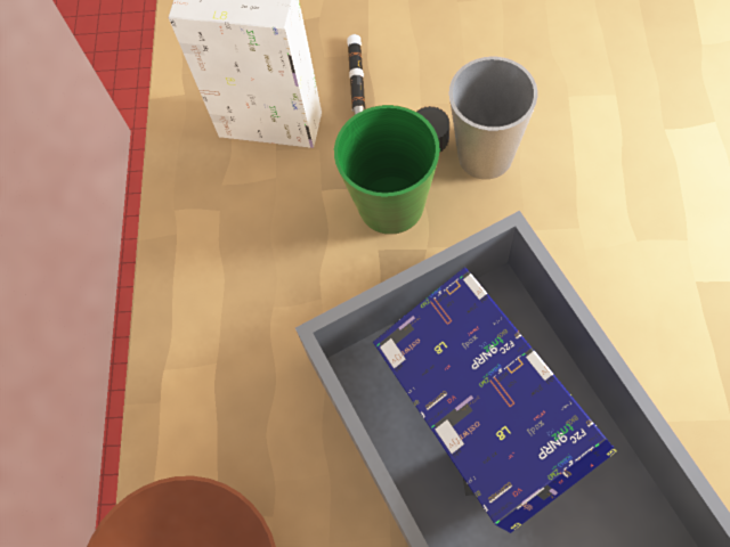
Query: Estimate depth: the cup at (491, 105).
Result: 75.1 cm, roughly.
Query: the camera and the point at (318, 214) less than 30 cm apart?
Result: no
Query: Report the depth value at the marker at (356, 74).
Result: Maybe 80.9 cm.
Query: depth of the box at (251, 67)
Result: Roughly 69.2 cm.
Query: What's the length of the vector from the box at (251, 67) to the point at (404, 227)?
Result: The distance is about 18.7 cm.
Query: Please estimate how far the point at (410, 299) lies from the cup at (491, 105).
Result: Looks like 19.5 cm.
